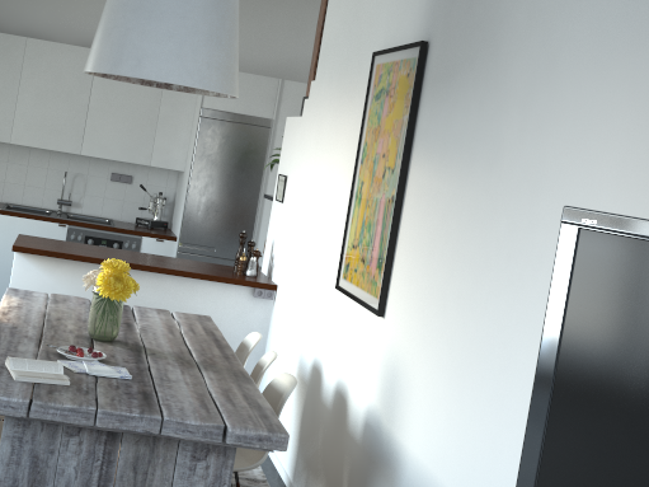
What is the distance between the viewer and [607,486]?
1.93m

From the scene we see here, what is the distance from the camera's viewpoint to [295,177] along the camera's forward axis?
7153mm

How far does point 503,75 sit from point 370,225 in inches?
56.0

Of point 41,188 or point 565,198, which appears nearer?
point 565,198

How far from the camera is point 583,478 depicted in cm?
196

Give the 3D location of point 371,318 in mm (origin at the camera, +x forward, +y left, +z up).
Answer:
(5040, -203, -327)

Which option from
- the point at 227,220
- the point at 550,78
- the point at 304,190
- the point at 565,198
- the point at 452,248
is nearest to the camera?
the point at 565,198

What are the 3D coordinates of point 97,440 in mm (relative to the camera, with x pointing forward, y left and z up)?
(4031, 814, -705)

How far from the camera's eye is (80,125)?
9349 millimetres

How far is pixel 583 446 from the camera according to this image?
6.43ft

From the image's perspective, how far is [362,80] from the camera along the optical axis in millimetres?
5816

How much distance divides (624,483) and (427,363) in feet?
7.68

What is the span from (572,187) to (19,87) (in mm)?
6857

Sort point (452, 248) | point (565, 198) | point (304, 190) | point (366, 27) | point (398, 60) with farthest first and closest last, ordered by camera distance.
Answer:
point (304, 190), point (366, 27), point (398, 60), point (452, 248), point (565, 198)

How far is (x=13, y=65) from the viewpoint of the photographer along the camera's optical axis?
917 cm

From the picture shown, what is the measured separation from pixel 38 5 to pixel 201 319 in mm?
4669

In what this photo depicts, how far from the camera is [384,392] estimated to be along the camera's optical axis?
15.5 feet

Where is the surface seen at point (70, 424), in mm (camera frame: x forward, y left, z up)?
(3955, 895, -636)

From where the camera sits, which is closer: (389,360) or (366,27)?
(389,360)

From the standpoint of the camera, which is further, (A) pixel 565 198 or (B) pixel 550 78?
(B) pixel 550 78

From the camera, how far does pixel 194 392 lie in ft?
14.2

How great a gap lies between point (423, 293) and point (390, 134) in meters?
0.94

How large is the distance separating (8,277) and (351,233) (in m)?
4.51
